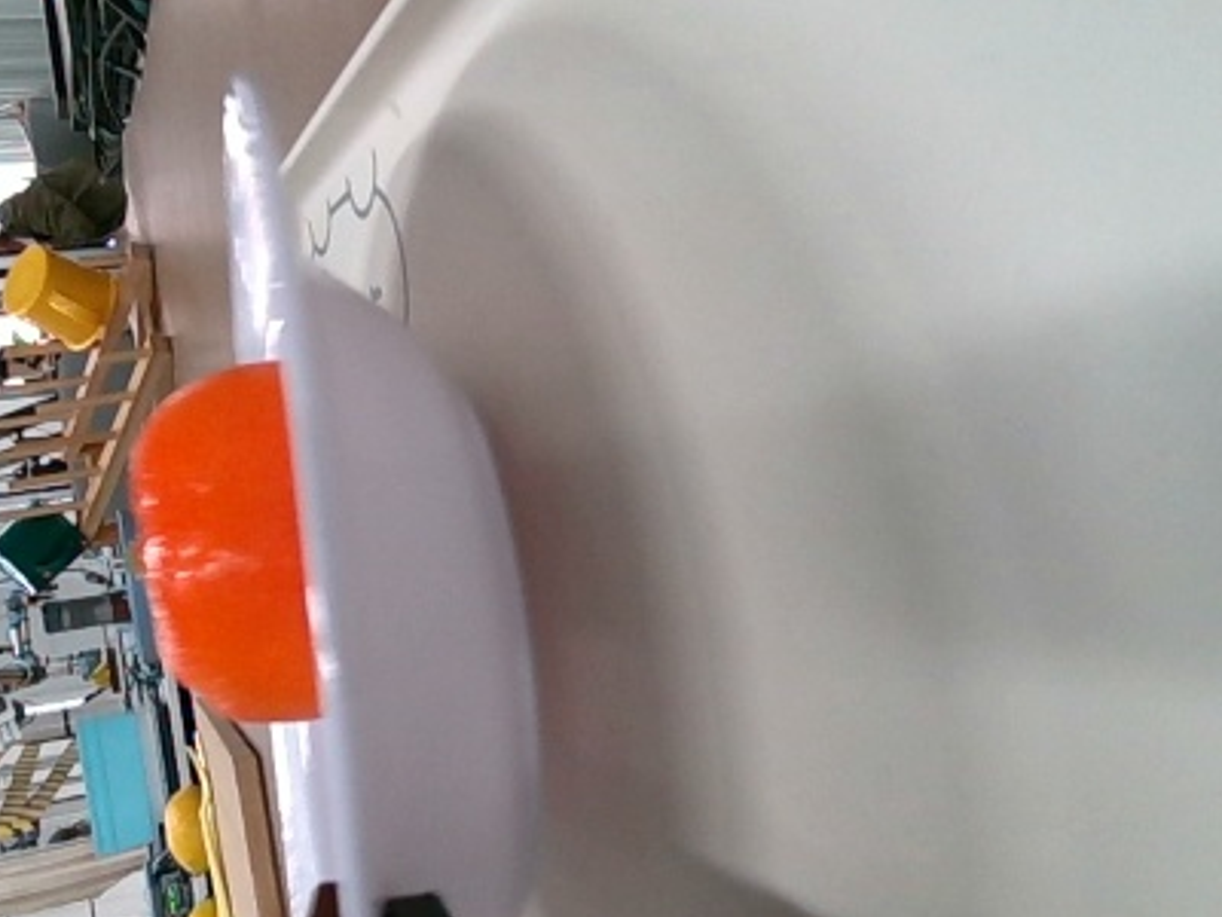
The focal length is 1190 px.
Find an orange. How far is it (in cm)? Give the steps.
Position in the image: (215, 511)
Edge pixels: (201, 382), (238, 720)
Apparent span = sqrt((238 - 201)^2 + (720 - 382)^2) = 340 px
Actual span ≈ 6.0 cm
Distance from the camera = focal length * actual span / apparent span = 1190 * 6.0 / 340 = 21.0 cm
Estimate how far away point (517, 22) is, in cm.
19.8
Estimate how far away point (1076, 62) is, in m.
0.093
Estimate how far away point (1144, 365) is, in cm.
9.1
